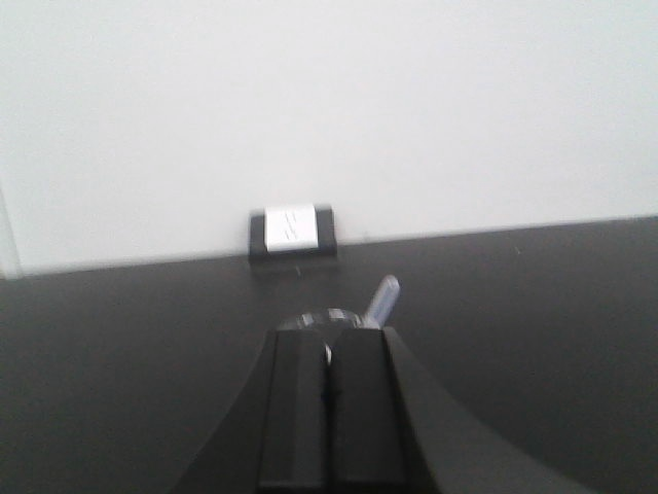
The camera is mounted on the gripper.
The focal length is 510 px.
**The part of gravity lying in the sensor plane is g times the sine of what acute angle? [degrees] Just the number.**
73

